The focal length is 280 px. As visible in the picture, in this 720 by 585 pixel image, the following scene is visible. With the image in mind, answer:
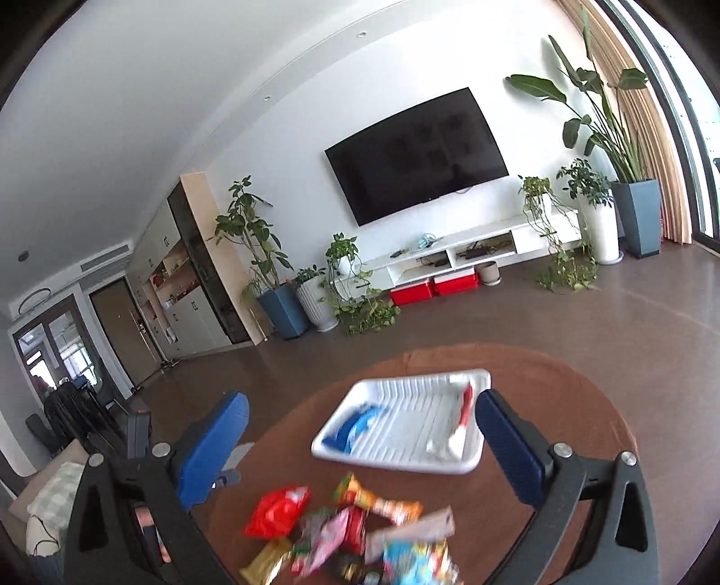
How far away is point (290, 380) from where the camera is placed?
1.992 meters

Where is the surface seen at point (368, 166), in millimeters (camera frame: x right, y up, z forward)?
(62, 1239, 2108)

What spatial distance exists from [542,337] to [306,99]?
8.983 ft

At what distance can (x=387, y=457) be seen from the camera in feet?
1.231

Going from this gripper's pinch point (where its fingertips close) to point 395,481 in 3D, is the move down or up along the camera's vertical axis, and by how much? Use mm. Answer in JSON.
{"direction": "down", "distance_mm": 198}

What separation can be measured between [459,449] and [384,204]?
220.8cm

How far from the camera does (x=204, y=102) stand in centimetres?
177.4

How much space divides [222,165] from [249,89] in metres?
1.040

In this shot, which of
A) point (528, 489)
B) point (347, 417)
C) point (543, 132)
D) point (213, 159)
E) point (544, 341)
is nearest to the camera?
point (528, 489)

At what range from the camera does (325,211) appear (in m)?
2.467

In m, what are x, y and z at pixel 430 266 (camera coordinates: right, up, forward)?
(0.573, 0.382, 2.210)

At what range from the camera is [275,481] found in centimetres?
40.6

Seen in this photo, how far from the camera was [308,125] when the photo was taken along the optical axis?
84.36 inches

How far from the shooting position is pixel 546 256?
1.954 metres

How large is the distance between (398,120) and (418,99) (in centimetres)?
28.3

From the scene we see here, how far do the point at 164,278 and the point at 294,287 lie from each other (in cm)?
279.7

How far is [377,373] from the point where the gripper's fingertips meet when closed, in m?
0.510

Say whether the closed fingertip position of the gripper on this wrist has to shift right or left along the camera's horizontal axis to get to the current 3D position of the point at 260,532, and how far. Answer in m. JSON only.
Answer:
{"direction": "left", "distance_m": 0.133}

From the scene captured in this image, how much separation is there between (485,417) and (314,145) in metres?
2.705

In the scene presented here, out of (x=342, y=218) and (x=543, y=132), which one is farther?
(x=342, y=218)

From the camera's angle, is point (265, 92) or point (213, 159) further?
point (213, 159)

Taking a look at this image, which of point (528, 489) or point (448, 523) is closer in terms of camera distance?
point (528, 489)

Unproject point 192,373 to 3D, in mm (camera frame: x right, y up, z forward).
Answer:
(-2314, -843, 3227)

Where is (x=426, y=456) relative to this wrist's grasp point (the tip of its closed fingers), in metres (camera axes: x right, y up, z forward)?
(0.092, -0.167, 0.217)

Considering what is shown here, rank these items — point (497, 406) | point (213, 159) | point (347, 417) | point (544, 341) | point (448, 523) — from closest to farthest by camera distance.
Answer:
point (497, 406) < point (448, 523) < point (347, 417) < point (544, 341) < point (213, 159)

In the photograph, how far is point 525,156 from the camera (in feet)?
5.358

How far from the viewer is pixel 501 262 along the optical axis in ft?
6.939
